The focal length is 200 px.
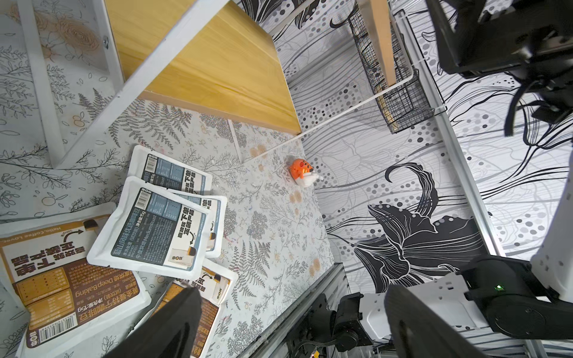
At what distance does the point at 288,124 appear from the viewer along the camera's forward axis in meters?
0.357

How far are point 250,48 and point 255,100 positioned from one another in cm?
9.5

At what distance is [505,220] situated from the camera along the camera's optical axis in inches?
22.15

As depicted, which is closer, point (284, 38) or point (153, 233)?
point (153, 233)

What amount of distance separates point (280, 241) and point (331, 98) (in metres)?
0.583

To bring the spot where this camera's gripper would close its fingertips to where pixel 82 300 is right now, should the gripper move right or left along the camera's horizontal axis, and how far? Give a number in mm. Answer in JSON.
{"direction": "left", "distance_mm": 194}

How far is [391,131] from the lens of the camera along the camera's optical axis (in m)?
0.647

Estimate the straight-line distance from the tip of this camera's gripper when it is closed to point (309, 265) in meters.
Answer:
0.523

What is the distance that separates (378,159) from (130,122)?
2.302ft

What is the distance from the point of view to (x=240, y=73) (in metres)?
0.275

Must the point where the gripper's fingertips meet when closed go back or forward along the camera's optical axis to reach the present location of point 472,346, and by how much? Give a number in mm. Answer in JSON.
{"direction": "back", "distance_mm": 36}

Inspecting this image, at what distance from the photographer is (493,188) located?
576 millimetres

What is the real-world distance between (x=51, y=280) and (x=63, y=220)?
61 millimetres

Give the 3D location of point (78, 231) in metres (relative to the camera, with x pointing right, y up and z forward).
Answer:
(-0.218, -0.049, 0.207)

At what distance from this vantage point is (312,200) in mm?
727

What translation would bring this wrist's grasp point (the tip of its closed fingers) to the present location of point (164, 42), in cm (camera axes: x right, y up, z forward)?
(-7.6, 12.8, 2.6)

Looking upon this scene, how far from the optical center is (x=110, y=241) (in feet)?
0.708

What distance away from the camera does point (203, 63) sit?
0.219m

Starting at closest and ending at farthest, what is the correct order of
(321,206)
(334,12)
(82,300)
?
(82,300), (334,12), (321,206)

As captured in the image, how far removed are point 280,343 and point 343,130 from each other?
0.661 metres

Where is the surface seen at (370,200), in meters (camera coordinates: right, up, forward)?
(0.295, -0.072, 0.740)

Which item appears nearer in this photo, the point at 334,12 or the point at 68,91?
the point at 68,91

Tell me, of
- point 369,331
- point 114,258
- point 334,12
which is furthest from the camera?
point 334,12

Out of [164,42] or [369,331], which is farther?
[369,331]

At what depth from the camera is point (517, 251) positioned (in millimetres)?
551

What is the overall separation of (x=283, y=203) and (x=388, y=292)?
0.483 metres

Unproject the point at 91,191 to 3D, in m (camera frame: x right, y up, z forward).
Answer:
(-0.234, -0.013, 0.238)
